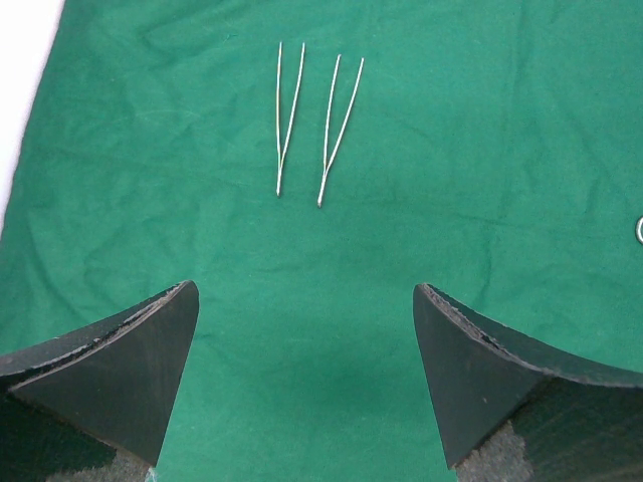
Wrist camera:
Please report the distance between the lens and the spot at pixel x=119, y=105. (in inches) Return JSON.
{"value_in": 13.8}
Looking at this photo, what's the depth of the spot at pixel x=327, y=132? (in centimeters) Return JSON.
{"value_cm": 33.4}
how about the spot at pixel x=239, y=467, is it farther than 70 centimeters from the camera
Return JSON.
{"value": false}
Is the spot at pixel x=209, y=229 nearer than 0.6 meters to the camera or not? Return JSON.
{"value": true}
